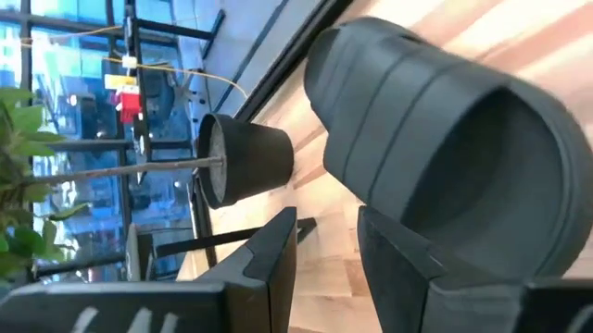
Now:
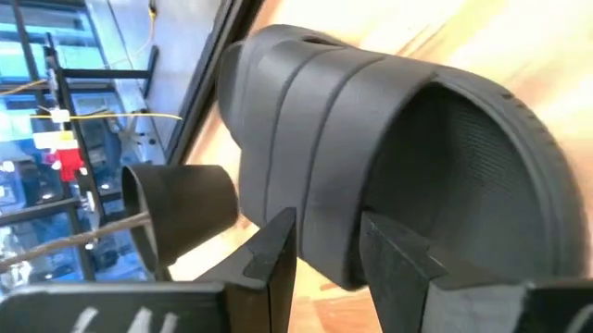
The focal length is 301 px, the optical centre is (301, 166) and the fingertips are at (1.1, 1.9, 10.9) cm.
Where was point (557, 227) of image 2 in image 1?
[566, 222]
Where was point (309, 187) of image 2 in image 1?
[385, 160]
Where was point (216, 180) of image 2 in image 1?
[278, 142]
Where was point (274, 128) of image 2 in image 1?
[368, 107]
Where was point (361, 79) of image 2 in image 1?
[449, 78]
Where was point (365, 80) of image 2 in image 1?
[451, 79]
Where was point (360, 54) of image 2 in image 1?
[448, 57]
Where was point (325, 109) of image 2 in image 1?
[414, 98]
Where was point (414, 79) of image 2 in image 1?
[490, 84]
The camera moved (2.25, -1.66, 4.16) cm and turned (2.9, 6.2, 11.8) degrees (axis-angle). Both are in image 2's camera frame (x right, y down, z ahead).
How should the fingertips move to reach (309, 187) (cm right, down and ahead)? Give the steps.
Same point in image 1: (385, 160)
Lens distortion: small
With the camera's turn undone = (385, 160) rotated by (-2.9, -6.2, -11.8) degrees = (350, 162)
Disparity in x = 350 - 309 = 41 px
Pixels from centre = 350 - 301 = 49 px
Depth = (focal length * move right - pixels from centre * move ahead) / disparity = (301 * 2.25 - 49 * 4.16) / 41 = (677.25 - 203.84) / 41 = 473.41 / 41 = 11.5 cm
Right of the camera = (x - centre x) * depth / focal length = (309 - 301) * 11.5 / 301 = 0.3 cm
Down from the camera = (y - centre y) * depth / focal length = (187 - 166) * 11.5 / 301 = 0.8 cm
Offset = (right, down, depth) - fingertips = (0.3, 0.8, 11.5) - (1.1, 1.9, 10.9) = (-0.8, -1.1, 0.6) cm
Between the fingers? maybe
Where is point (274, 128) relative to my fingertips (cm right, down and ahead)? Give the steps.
Same point in image 1: (368, 107)
Lens distortion: small
With the camera's turn undone = (368, 107) rotated by (-2.9, -6.2, -11.8) degrees = (323, 115)
Disparity in x = 323 - 274 = 49 px
Pixels from centre = 323 - 301 = 22 px
Depth = (focal length * move right - pixels from centre * move ahead) / disparity = (301 * 2.25 - 22 * 4.16) / 49 = (677.25 - 91.52) / 49 = 585.73 / 49 = 12.0 cm
Right of the camera = (x - centre x) * depth / focal length = (274 - 301) * 12.0 / 301 = -1.1 cm
Down from the camera = (y - centre y) * depth / focal length = (128 - 166) * 12.0 / 301 = -1.5 cm
Offset = (right, down, depth) - fingertips = (-1.1, -1.5, 12.0) - (1.1, 1.9, 10.9) = (-2.2, -3.4, 1.1) cm
Between the fingers? no
